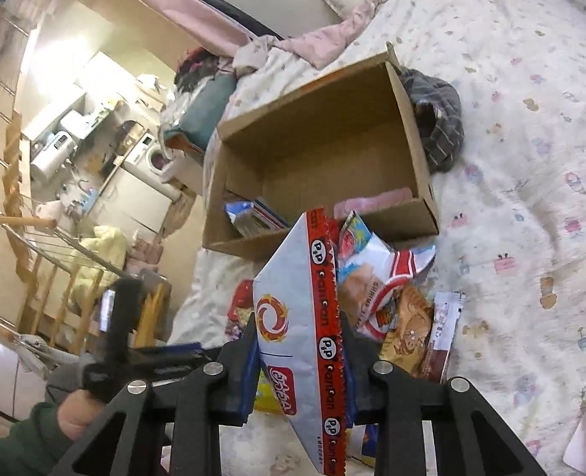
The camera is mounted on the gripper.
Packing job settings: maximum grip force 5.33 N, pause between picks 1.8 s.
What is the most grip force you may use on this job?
I may use a grip force of at most 5.33 N.
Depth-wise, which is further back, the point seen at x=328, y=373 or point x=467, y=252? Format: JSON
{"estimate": "point x=467, y=252"}
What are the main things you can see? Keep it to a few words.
Cardboard box, snack packets, bedspread, clothes, gripper
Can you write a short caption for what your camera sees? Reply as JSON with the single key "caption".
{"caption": "A gripper holds a snack packet in front of an open cardboard box on a patterned bedspread"}
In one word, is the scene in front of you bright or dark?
Bright
